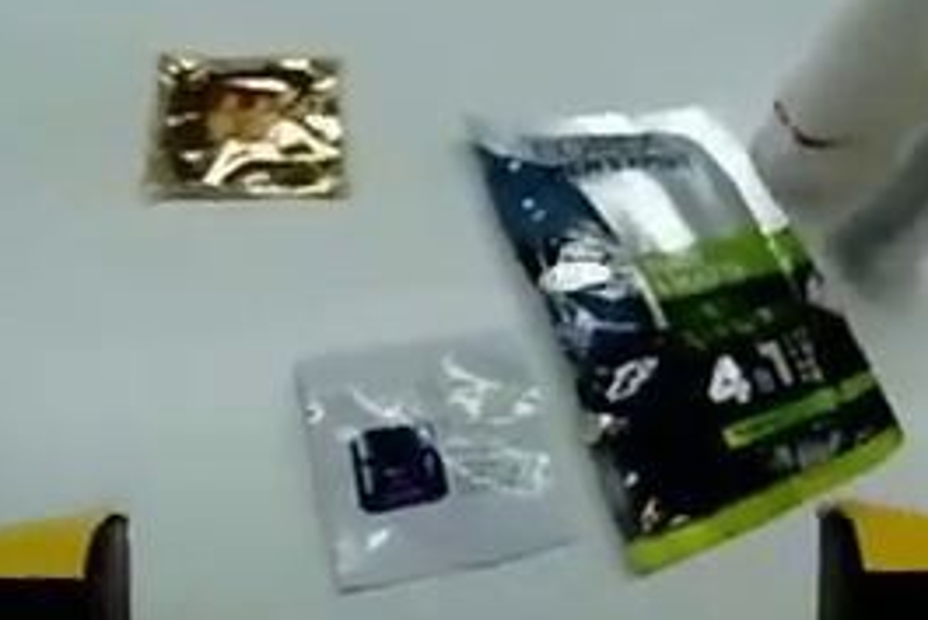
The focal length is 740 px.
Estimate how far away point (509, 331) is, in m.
0.214
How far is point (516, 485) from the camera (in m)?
0.186
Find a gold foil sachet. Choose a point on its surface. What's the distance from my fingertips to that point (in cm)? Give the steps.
Where the fingertips would meet: pixel (439, 489), depth ≈ 12.4 cm
Gold foil sachet: pixel (246, 127), depth ≈ 23.7 cm
Forward = object depth − fingertip depth = 23.7 − 12.4 = 11.3 cm
Right of the fingertips ≈ -6.6 cm
Down from the fingertips ≈ -7.5 cm
Straight-line distance = √(forward² + right² + down²) = √(11.3² + (-6.6)² + (-7.5)²) = 15.1 cm
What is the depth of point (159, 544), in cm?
15.3
